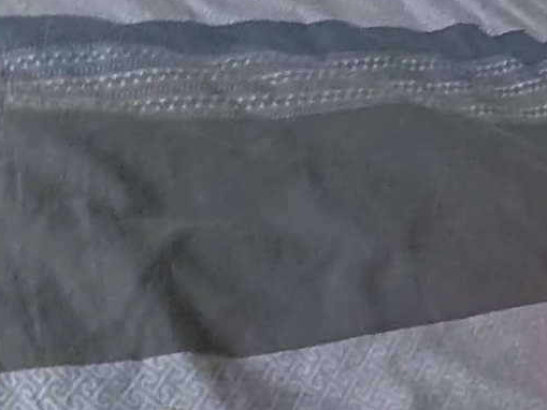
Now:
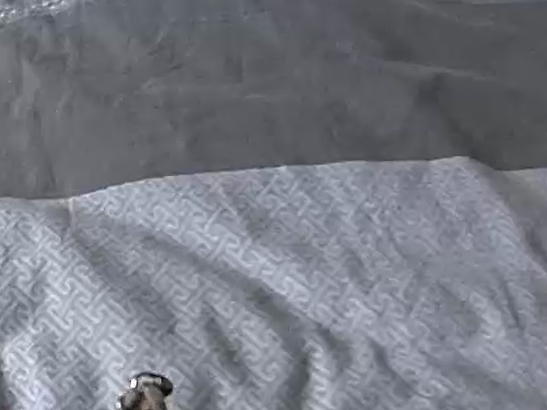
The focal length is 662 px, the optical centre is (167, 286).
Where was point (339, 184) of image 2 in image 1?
[31, 395]
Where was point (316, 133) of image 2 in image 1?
[21, 327]
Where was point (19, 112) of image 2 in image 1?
out of view
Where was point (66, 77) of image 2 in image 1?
out of view
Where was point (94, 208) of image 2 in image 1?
out of view
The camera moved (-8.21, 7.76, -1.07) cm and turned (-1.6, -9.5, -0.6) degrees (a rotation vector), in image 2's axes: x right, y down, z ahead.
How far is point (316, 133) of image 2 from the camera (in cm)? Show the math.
Same point in image 1: (21, 327)
Lens distortion: too large to triangulate
Depth ≈ 28.5 cm
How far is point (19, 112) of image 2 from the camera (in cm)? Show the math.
Same point in image 1: out of view, so can't triangulate
Depth ≈ 30.6 cm
